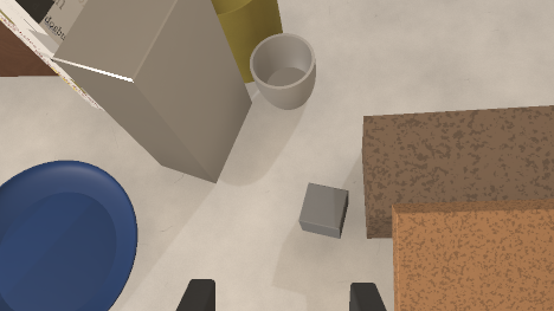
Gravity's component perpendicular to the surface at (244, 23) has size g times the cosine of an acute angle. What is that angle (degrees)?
89
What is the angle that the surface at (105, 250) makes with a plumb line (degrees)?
90
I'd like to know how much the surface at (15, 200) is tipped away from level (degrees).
23
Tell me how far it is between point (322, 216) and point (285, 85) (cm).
12
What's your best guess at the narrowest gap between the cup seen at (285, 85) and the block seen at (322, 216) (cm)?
7
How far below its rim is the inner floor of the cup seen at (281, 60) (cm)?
3
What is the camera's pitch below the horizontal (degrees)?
65
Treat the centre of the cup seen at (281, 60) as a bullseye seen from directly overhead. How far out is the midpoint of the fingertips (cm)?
19
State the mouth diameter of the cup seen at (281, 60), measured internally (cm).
4
